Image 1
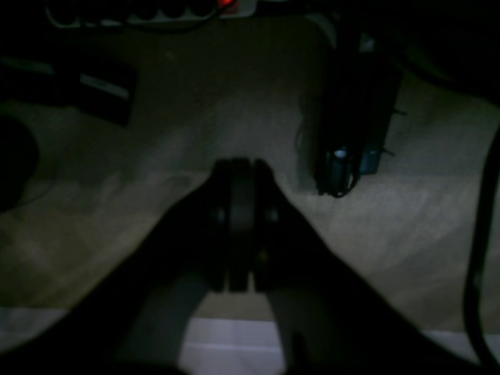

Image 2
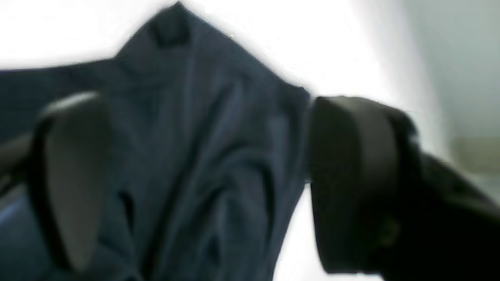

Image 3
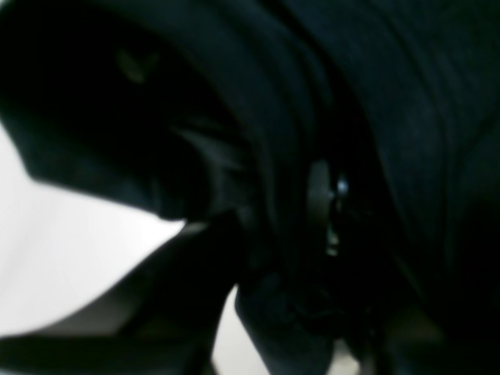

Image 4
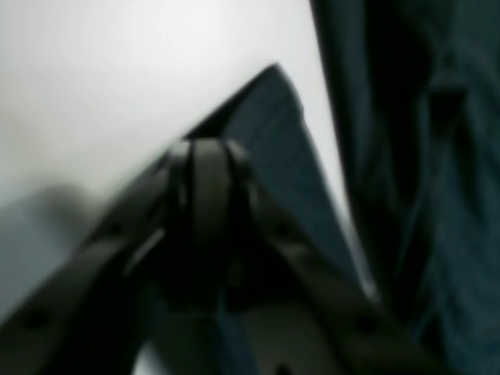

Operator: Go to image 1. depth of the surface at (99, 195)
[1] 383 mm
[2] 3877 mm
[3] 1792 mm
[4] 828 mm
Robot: [4]
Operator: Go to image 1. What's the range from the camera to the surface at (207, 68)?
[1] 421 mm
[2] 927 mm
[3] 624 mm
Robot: [3]
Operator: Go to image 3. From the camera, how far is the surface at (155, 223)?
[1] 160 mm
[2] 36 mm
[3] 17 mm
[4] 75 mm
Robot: [1]
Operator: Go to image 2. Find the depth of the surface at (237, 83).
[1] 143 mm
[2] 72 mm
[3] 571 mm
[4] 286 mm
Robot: [4]
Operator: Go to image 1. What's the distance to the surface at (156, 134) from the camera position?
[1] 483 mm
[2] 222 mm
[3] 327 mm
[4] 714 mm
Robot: [4]
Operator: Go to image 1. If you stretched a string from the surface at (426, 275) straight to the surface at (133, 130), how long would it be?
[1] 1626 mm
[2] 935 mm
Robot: [2]
